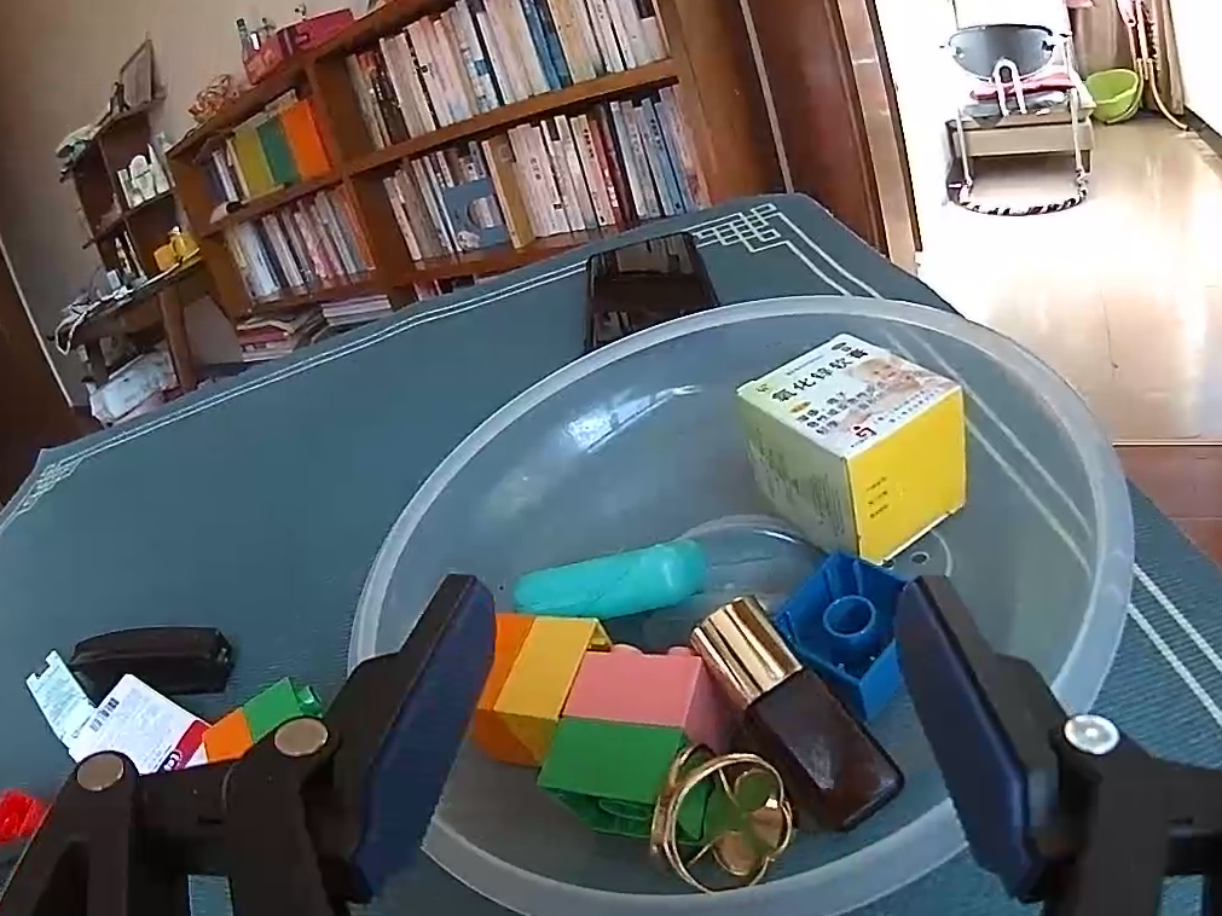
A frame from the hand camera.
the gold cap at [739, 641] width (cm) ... 1.8
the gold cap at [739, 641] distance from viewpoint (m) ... 0.164
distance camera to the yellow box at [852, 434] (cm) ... 18.7
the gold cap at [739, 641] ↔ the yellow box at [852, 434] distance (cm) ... 6.0
